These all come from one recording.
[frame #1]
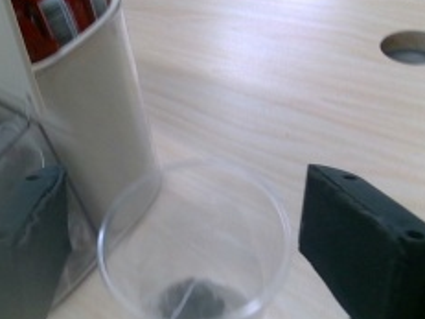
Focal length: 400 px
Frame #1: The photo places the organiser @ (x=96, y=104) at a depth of 18.6 centimetres.
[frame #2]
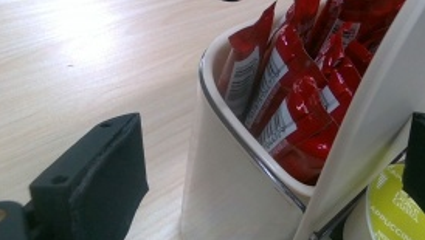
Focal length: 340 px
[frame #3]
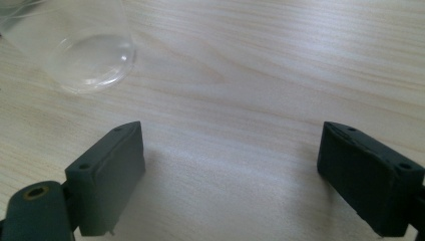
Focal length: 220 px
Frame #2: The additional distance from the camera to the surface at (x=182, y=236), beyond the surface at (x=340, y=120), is 10.8 centimetres.
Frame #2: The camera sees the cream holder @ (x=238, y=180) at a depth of 11.9 centimetres.
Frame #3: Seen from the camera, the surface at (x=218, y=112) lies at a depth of 11.9 centimetres.
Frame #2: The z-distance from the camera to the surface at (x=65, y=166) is 7.1 centimetres.
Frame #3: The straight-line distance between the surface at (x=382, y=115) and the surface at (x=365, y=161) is 7.1 centimetres.
